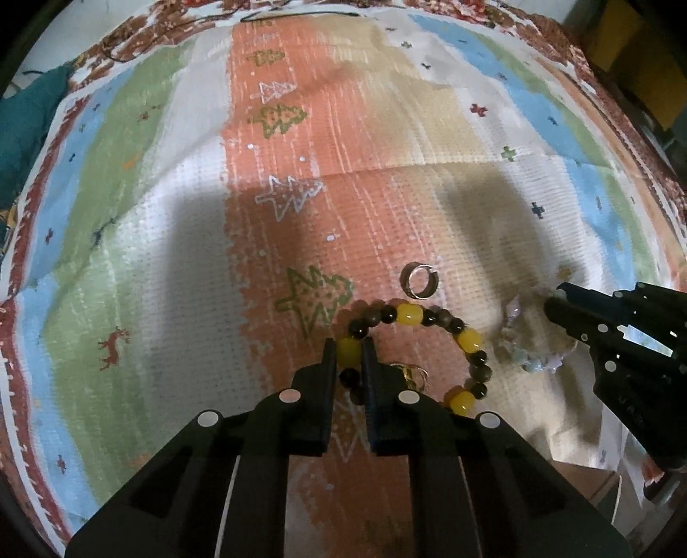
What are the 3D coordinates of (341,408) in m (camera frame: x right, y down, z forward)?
(-0.003, 0.063, 0.123)

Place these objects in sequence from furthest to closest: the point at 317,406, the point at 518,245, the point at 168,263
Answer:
the point at 518,245
the point at 168,263
the point at 317,406

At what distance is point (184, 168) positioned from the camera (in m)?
0.14

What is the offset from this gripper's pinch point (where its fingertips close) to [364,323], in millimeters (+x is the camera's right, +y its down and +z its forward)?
(8, -14, 3)

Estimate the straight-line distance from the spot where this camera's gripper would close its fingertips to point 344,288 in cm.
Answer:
3.4

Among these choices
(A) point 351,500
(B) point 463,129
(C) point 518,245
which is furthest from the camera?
(B) point 463,129

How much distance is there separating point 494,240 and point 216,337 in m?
0.18

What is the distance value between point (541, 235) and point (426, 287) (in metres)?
0.12

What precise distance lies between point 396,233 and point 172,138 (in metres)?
0.20

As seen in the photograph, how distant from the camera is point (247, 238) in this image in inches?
5.70

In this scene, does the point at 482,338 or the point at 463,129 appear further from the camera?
the point at 463,129

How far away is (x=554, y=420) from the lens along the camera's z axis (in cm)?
12.7

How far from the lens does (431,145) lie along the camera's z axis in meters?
0.18

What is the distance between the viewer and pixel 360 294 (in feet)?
0.46

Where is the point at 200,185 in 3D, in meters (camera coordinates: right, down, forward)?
(-0.097, -0.064, 0.145)

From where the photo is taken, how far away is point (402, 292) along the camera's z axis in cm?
14.3

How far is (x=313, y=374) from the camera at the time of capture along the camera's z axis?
9.3 cm

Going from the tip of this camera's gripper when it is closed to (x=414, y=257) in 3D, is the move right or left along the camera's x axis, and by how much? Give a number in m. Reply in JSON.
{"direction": "right", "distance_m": 0.038}

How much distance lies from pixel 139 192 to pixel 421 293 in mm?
206

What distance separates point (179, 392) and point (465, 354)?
0.533 feet

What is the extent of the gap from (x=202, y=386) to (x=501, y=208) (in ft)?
0.75

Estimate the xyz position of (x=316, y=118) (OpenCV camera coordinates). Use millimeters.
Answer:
(-24, -124, 170)

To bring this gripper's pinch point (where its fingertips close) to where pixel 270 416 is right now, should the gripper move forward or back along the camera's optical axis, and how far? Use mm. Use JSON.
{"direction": "back", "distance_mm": 64}

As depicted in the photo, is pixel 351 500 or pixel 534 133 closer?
pixel 351 500

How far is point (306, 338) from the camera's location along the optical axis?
0.436 feet

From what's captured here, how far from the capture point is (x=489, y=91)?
0.682 feet

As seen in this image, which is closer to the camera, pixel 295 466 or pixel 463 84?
pixel 295 466
